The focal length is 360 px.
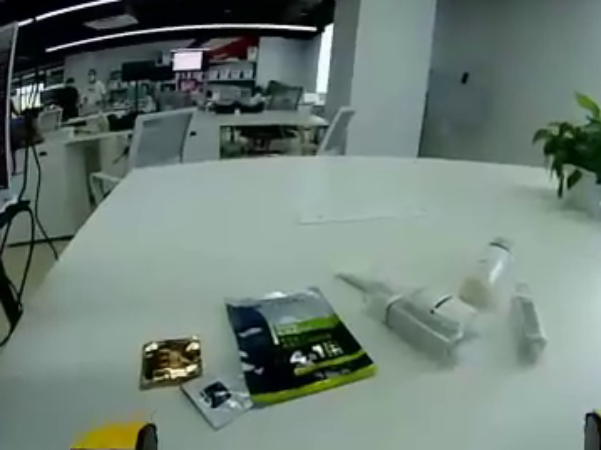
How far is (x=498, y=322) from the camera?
1.181 feet

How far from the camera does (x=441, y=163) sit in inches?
48.94

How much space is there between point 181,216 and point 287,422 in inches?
19.98

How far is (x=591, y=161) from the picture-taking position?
2.473 feet

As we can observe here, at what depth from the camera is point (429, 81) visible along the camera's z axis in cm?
376.6

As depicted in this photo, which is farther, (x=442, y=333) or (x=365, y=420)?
(x=442, y=333)

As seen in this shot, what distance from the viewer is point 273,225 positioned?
0.634m

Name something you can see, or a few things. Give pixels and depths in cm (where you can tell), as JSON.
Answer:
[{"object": "slim tube", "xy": [528, 325], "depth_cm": 31.5}, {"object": "stand", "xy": [2, 281]}, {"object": "dark green sachet", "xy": [298, 345], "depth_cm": 33.6}, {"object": "gold packet", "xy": [169, 358], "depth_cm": 31.7}, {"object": "grey tube", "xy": [409, 310], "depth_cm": 35.3}, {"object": "potted plant", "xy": [595, 156], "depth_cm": 73.9}]

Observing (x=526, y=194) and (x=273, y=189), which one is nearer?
(x=273, y=189)

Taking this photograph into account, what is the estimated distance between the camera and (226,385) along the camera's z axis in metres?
0.289

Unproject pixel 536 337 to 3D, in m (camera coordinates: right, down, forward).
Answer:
(0.239, 0.114, 0.292)

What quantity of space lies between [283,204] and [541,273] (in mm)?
510

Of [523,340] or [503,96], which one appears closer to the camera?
[523,340]

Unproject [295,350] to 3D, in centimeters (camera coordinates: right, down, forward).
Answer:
(-0.8, 12.0, 32.9)

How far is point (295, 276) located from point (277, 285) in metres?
0.032

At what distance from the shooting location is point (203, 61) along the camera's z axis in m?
4.883

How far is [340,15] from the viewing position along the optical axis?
118.12 inches

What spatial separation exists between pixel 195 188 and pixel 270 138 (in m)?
3.006
